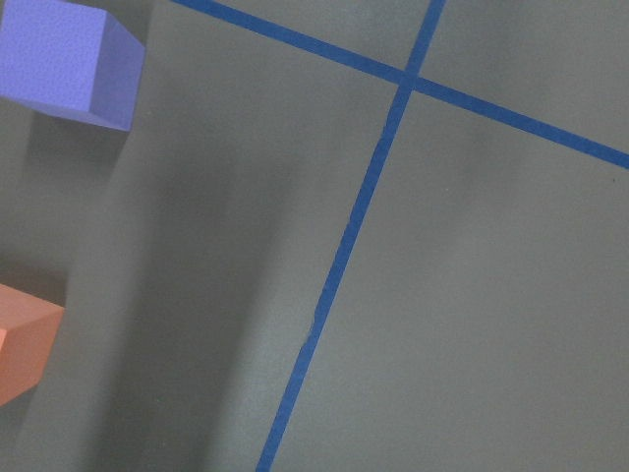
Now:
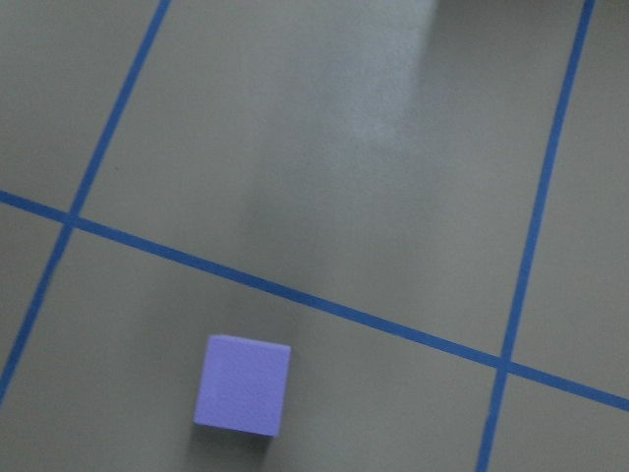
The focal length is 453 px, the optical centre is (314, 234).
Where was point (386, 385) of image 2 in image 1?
[260, 99]
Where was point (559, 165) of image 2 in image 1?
out of view
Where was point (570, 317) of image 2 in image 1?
[504, 24]
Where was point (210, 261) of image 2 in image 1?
out of view
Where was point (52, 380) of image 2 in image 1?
out of view
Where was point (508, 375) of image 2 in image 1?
[413, 93]
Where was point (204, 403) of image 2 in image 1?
[1, 71]
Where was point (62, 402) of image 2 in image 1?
out of view
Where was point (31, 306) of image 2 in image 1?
out of view
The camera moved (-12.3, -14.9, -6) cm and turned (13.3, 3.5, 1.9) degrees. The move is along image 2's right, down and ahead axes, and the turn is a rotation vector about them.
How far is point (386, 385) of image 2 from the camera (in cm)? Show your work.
In image 1: (260, 99)
Lens distortion: small
With the camera's turn undone = (260, 99) rotated by (-13.3, -3.5, -1.9) degrees = (232, 209)
Parallax in y = 209 - 385 = -176 px
Pixels from centre = 209 - 234 = -25 px
Depth = (focal length * move down - pixels from centre * move ahead) / parallax = (453 * (-14.9) - (-25) * (-6)) / (-176) = (-6749.7 - 150) / (-176) = -6899.7 / (-176) = 39.2 cm
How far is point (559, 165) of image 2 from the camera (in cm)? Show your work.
In image 1: out of view, so can't triangulate
Estimated depth: about 43.8 cm
